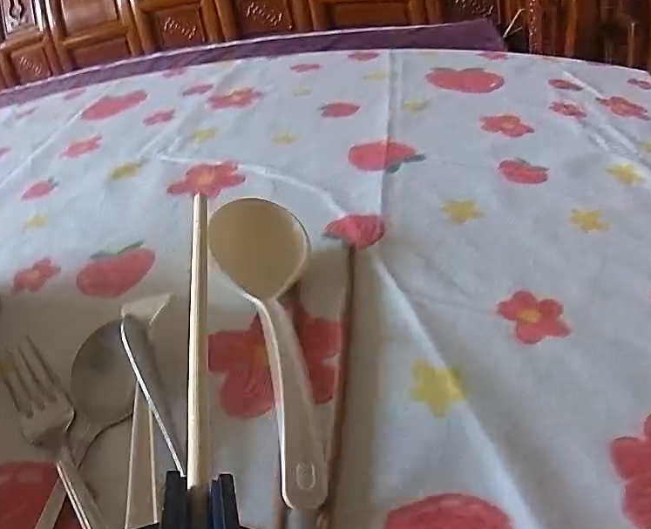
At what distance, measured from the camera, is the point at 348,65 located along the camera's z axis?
1.848 feet

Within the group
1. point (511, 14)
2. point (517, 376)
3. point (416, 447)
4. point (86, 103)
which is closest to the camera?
point (416, 447)

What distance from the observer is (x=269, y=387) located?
0.22 m

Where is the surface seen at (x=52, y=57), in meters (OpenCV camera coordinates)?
(-0.724, -0.621, 1.307)

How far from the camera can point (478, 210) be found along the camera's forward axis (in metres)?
0.32

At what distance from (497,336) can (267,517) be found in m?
0.13

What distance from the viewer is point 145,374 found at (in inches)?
8.45

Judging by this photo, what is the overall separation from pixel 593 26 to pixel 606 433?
610mm

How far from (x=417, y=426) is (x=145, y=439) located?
0.11 m

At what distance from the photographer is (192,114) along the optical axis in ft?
1.62

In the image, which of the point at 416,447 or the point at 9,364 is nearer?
the point at 416,447

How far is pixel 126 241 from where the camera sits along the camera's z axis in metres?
0.32

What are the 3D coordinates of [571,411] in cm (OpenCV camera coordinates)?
(10.3, 5.4, 19.8)

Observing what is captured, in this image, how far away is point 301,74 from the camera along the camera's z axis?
55.2cm

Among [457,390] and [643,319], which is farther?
[643,319]

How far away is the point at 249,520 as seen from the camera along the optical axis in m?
0.17

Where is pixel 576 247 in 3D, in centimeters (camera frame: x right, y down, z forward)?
(14.3, -1.5, 28.2)

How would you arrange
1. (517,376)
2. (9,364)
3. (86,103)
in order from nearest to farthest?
(517,376) → (9,364) → (86,103)

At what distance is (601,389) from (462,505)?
0.09m

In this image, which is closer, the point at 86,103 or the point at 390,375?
the point at 390,375

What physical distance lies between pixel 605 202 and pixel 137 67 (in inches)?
43.71

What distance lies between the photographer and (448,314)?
0.25 metres

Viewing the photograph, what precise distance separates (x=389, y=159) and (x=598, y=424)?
235 millimetres
